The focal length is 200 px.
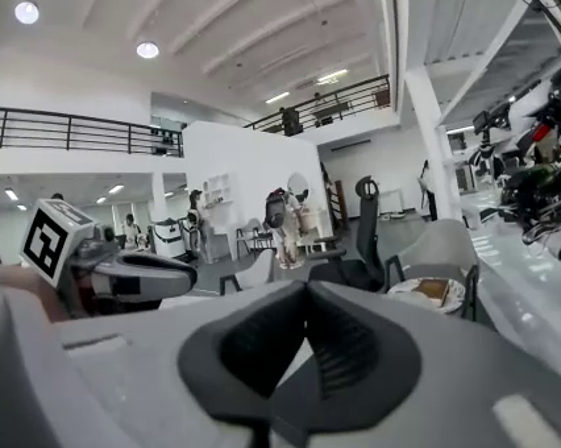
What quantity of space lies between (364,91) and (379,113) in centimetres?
95.3

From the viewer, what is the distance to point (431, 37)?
1.275 meters

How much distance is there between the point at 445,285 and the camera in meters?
0.880

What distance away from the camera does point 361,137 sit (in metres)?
4.893

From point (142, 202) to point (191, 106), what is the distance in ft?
12.182

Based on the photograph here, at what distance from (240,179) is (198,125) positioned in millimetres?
2210

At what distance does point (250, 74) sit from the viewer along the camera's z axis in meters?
6.201

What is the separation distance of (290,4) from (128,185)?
6918 millimetres

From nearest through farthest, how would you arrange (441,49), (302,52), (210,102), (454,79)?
1. (441,49)
2. (454,79)
3. (302,52)
4. (210,102)

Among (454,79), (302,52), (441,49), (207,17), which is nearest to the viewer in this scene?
(441,49)

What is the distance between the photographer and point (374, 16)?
9.400 feet

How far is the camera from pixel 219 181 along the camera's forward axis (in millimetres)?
4627

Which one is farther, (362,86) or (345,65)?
(345,65)

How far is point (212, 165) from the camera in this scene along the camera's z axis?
4.723 meters

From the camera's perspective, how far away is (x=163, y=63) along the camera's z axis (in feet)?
15.453

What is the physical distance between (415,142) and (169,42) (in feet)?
26.156

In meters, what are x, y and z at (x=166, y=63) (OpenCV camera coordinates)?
(-3.925, -4.943, 4.768)

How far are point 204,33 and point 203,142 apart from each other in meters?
3.516

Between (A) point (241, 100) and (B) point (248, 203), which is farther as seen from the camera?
(A) point (241, 100)

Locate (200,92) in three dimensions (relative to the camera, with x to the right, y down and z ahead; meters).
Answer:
(-2.923, -4.411, 5.794)

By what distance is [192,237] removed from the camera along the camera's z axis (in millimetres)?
4728

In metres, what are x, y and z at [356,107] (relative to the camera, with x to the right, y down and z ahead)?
(1.977, -3.041, 4.383)
